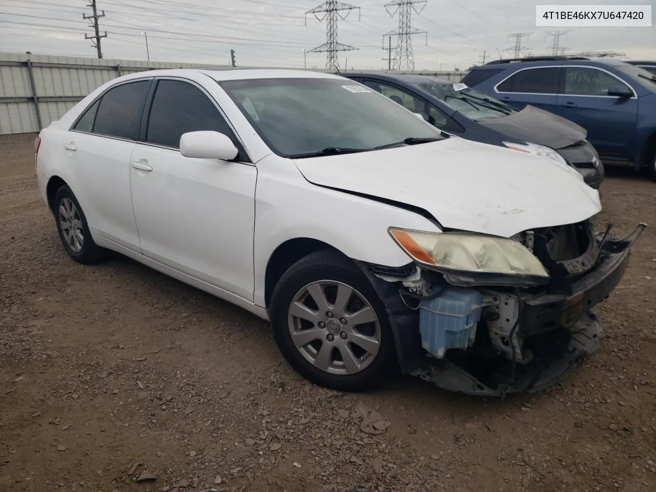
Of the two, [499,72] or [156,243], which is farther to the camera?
[499,72]

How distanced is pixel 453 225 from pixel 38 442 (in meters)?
2.17

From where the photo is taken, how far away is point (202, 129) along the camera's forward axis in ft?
10.9

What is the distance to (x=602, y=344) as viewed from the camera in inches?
130

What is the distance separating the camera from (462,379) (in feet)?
8.21

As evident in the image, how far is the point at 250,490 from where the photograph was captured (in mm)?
2232

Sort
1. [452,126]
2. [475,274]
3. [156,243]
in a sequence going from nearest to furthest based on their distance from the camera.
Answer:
[475,274] → [156,243] → [452,126]

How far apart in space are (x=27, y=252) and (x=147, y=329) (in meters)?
2.33

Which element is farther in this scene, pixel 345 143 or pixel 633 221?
pixel 633 221

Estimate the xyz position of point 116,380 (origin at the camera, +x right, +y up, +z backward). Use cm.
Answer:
(-119, -75, -304)

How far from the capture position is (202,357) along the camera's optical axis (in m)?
3.26

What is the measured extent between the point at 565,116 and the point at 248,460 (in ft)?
26.4

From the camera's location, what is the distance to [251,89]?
133 inches

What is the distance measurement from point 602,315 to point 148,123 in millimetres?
3394

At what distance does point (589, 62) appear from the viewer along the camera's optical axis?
846 cm

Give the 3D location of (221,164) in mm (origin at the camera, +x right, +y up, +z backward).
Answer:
(-618, 473, -3119)

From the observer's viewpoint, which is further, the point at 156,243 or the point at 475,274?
the point at 156,243

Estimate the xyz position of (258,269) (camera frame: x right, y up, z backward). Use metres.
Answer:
(-0.39, -0.13, -2.99)

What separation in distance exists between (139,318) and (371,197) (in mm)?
2126

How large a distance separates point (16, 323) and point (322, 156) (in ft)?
8.12

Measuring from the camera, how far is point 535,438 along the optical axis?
8.15 feet

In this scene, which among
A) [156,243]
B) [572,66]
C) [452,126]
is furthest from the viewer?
[572,66]

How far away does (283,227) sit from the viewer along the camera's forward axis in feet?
9.11
